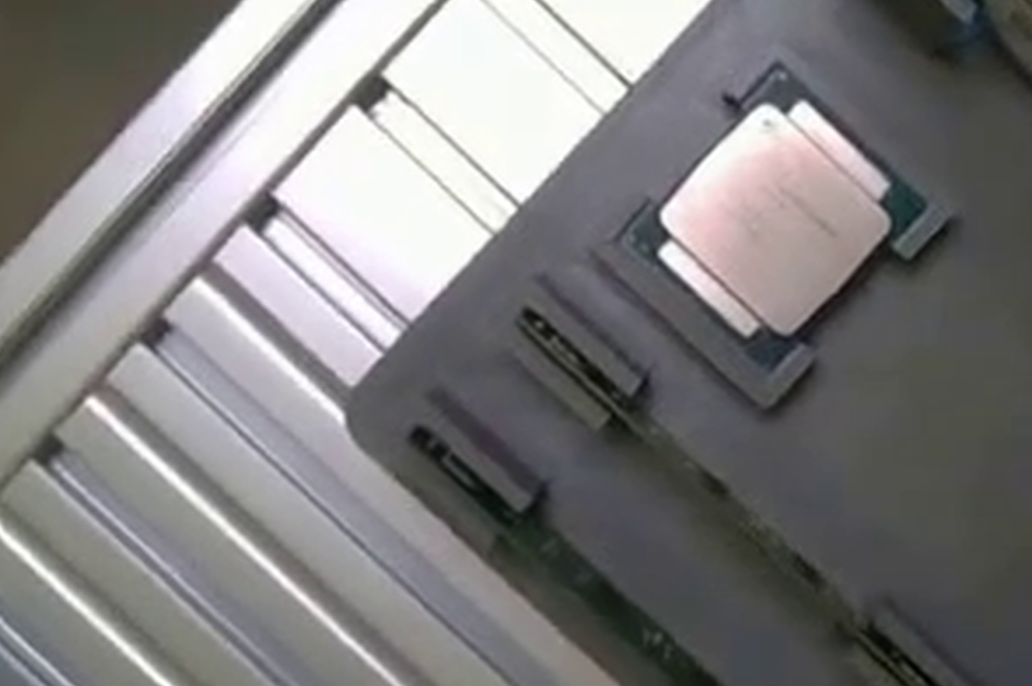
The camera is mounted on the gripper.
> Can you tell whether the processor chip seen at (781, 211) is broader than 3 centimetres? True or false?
True.
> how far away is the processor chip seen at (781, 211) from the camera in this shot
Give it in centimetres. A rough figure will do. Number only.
31
